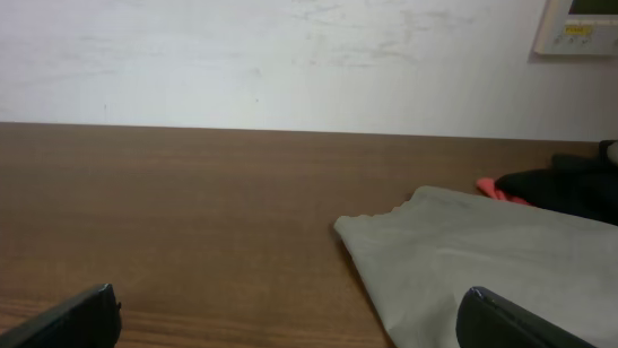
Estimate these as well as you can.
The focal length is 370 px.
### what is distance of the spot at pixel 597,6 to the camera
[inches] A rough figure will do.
22 inches

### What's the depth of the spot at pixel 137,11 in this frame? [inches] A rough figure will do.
21 inches

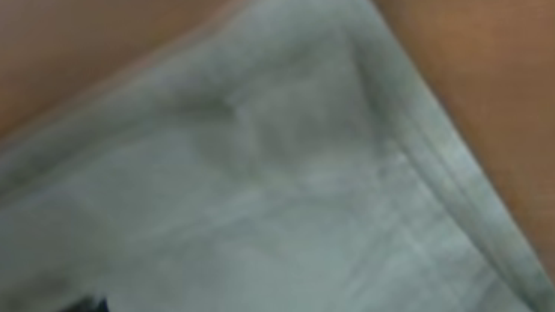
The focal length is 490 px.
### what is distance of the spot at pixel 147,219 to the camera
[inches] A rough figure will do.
11 inches

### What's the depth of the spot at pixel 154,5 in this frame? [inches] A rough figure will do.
12 inches

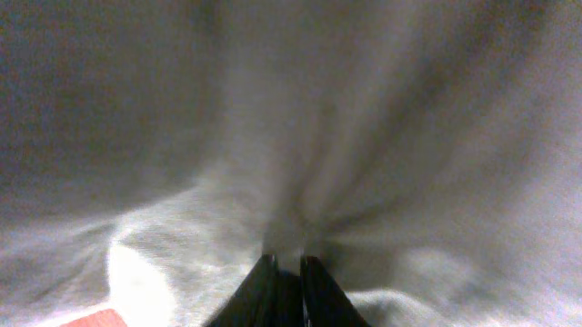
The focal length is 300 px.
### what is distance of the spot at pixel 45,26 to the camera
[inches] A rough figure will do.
5 inches

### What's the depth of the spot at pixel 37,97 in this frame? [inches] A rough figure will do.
5 inches

